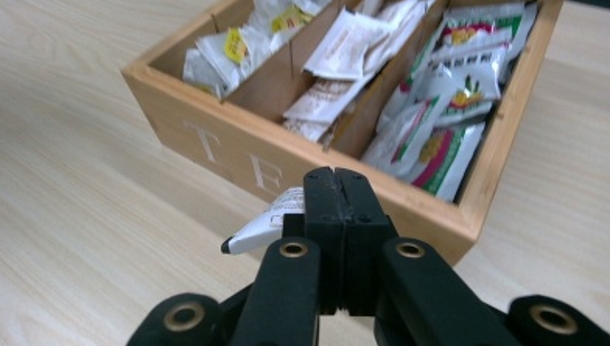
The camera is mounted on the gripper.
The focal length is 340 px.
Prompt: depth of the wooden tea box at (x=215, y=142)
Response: 0.217 m

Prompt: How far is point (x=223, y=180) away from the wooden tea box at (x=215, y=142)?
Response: 0.046 m

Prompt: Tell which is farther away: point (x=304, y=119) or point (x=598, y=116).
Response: point (x=598, y=116)

